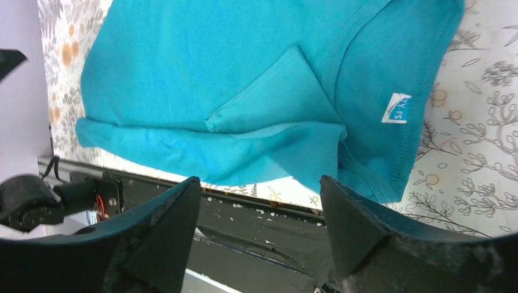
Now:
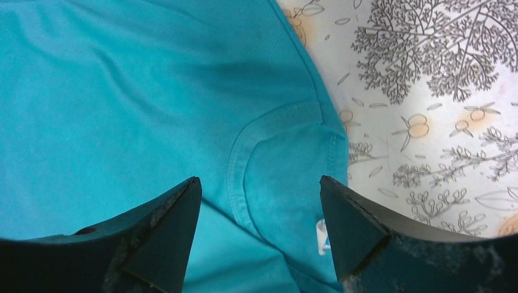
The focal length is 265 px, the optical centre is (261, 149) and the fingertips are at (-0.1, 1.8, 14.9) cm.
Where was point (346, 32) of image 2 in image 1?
out of view
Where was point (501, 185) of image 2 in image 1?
out of view
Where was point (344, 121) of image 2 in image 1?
[464, 6]
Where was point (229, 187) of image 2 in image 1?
[333, 50]
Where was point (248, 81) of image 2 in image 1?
out of view
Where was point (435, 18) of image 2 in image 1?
out of view
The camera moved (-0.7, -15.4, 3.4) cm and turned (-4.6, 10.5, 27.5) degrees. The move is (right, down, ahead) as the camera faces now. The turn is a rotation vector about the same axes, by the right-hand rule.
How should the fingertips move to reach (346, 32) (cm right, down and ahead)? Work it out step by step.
Same point in image 1: out of view, so can't triangulate
Depth ≈ 14.9 cm
Right of the camera = (x − centre x) × depth / focal length = (346 − 261) × 14.9 / 265 = 4.8 cm
Down from the camera = (y − centre y) × depth / focal length = (32 − 149) × 14.9 / 265 = -6.6 cm
Offset = (right, down, depth) − fingertips = (4.8, -6.6, 14.9) − (-0.1, 1.8, 14.9) = (4.9, -8.4, 0.0) cm
Between the fingers? no
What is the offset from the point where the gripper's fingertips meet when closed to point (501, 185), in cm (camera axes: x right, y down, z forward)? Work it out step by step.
Same point in image 1: out of view, so can't triangulate
Depth ≈ 16.1 cm
Right of the camera ≈ 14.8 cm
Down from the camera ≈ 2.2 cm
Offset = (right, down, depth) − fingertips = (14.8, 2.2, 16.1) − (-0.1, 1.8, 14.9) = (14.9, 0.4, 1.2) cm
Between the fingers? no
